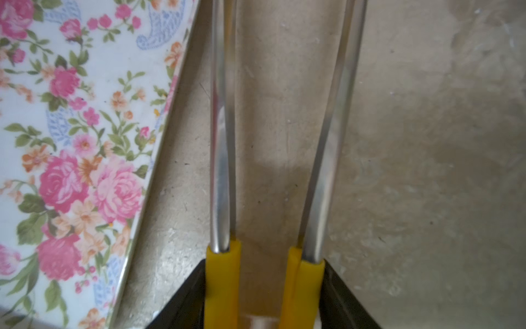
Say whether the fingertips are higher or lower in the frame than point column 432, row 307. higher
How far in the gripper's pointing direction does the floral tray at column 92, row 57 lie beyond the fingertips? around 5.9 centimeters
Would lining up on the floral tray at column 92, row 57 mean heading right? no
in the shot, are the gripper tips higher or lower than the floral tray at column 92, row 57 lower
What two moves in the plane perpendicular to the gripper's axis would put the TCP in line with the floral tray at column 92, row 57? 10.1 centimeters left, 9.2 centimeters up
